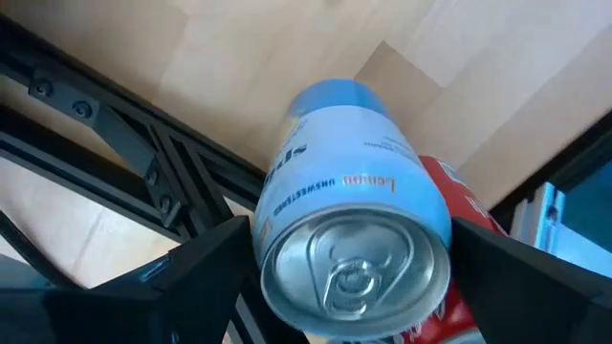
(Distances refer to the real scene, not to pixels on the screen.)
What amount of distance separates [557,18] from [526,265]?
0.17 meters

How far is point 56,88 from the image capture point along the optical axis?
16.2cm

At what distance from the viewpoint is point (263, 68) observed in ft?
0.59

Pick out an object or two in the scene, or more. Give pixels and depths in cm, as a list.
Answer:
- red can [458,204]: 14.2 cm
- silver can [349,240]: 8.3 cm

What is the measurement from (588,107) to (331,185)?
202mm

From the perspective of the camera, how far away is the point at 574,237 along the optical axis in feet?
0.76

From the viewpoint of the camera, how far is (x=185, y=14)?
16.7cm

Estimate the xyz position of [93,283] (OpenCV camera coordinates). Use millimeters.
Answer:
(-192, 97, 273)

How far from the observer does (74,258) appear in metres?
0.26

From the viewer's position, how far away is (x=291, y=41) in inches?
6.80

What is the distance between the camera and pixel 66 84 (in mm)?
161

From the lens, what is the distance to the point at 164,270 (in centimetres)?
6.5

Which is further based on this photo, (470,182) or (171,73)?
(470,182)

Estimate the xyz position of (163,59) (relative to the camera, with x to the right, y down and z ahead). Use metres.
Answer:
(-0.085, -0.067, 0.179)

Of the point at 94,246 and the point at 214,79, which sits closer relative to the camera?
the point at 214,79

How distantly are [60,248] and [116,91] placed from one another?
6.51 inches

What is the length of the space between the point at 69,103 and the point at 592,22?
285 millimetres

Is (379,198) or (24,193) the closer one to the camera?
(379,198)
